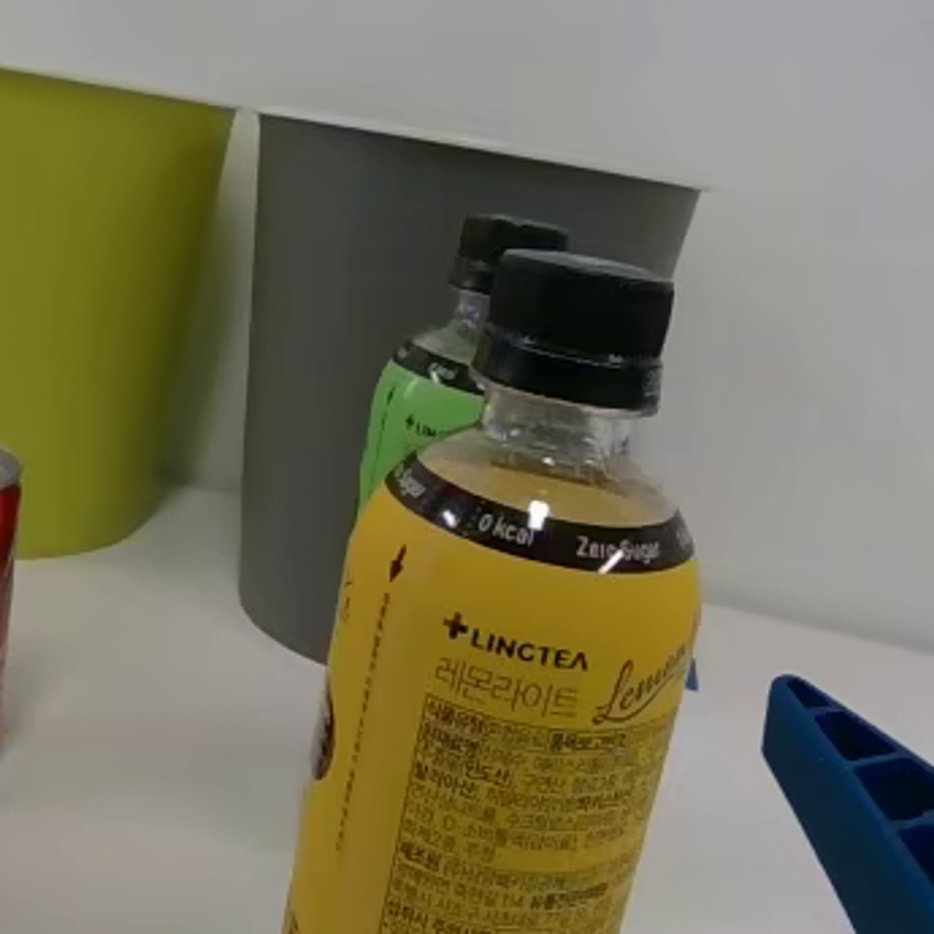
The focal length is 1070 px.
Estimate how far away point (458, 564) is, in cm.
16.5
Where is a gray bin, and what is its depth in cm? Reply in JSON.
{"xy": [347, 250], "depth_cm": 41.1}
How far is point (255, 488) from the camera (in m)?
0.479
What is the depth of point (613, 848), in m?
0.176
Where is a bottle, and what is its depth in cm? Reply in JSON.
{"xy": [510, 653], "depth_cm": 16.2}
